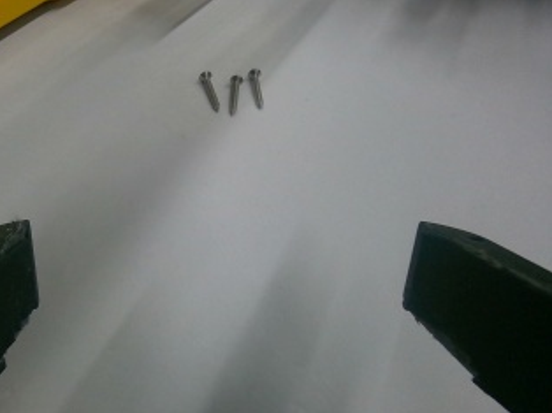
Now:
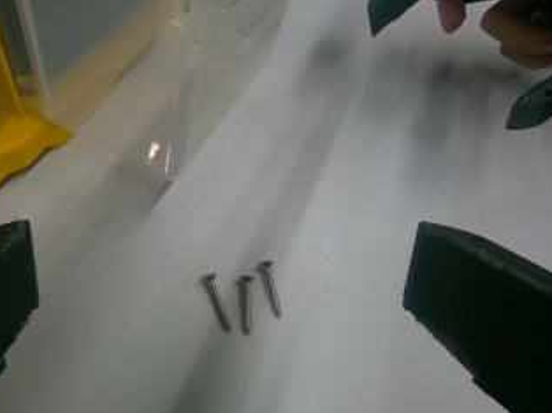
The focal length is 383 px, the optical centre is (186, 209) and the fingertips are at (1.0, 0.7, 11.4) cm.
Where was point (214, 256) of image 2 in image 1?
[212, 67]
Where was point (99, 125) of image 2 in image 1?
out of view
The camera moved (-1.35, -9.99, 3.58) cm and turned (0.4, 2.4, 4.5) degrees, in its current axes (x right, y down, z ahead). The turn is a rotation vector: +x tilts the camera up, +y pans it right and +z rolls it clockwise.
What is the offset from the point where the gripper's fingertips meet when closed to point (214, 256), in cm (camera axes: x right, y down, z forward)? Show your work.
Match in image 1: (212, 67)
Lens distortion: small
With the camera's turn undone = (212, 67) rotated by (-0.4, -2.4, -4.5) degrees = (185, 69)
Disparity in y = 69 - 256 = -187 px
Pixels from centre = 69 - 209 = -140 px
Depth = (focal length × move down - pixels from centre × move ahead) / disparity = (383 × (-9.99) - (-140) × 3.58) / (-187) = (-3826.17 - (-501.2)) / (-187) = -3324.97 / (-187) = 17.8 cm
Right of the camera = (x - centre x) × depth / focal length = (214 - 186) × 17.8 / 383 = 1.3 cm
Down from the camera = (y - centre y) × depth / focal length = (256 - 209) × 17.8 / 383 = 2.2 cm
Offset = (right, down, depth) - fingertips = (1.3, 2.2, 17.8) - (1.0, 0.7, 11.4) = (0.3, 1.5, 6.4) cm
Between the fingers? no
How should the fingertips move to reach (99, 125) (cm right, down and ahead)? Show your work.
Match in image 1: out of view, so can't triangulate
Depth ≈ 21.1 cm
Right of the camera = (x - centre x) × depth / focal length = (99 - 186) × 21.1 / 383 = -4.8 cm
Down from the camera = (y - centre y) × depth / focal length = (125 - 209) × 21.1 / 383 = -4.6 cm
Offset = (right, down, depth) - fingertips = (-4.8, -4.6, 21.1) - (1.0, 0.7, 11.4) = (-5.8, -5.3, 9.7) cm
Between the fingers? no
